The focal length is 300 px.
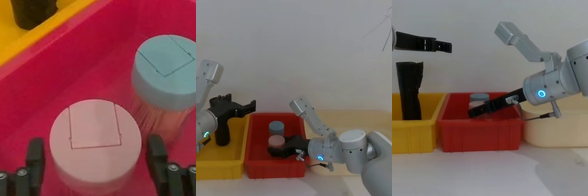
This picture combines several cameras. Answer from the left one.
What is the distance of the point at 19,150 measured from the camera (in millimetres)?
281

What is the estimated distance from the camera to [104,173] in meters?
0.165

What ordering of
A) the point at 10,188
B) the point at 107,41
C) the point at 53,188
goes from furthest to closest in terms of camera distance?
the point at 107,41, the point at 53,188, the point at 10,188

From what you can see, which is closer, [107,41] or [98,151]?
[98,151]

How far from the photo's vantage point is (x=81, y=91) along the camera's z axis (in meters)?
0.317

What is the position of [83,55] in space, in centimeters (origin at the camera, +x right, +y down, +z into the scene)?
(-1.5, -4.5, 30.8)

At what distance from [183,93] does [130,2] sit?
0.158 metres

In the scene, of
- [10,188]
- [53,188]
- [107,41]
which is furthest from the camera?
[107,41]

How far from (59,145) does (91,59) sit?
0.548ft

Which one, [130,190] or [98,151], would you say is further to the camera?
[130,190]

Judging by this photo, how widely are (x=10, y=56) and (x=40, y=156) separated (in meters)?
0.122

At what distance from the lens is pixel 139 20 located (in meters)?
0.345

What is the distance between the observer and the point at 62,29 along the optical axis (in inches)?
10.59

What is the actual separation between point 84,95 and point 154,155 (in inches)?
6.41

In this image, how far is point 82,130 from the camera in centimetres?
17.5

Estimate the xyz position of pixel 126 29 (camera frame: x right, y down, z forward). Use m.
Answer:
(0.032, -0.079, 0.339)

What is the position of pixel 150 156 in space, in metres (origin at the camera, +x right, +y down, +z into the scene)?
(0.028, 0.032, 0.166)

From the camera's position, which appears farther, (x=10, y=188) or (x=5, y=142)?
(x=5, y=142)

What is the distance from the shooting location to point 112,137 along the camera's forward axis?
17.3 centimetres

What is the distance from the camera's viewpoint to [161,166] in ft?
0.518

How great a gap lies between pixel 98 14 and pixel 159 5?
0.238 ft

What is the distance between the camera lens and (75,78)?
1.049 ft
